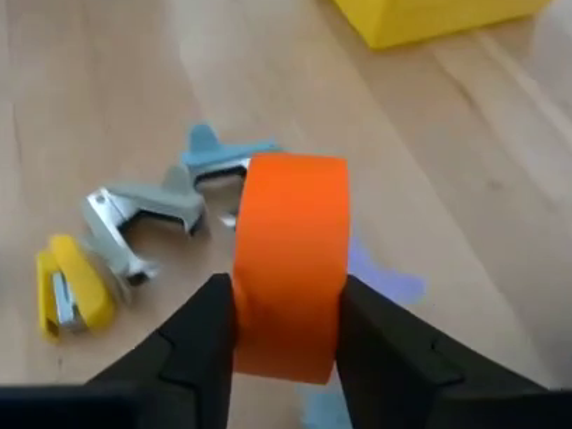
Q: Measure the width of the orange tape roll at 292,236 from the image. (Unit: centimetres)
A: About 2.4 centimetres.
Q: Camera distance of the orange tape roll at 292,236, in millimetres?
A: About 100 millimetres.
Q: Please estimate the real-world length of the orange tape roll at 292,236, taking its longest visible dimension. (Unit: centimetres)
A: About 5.3 centimetres.
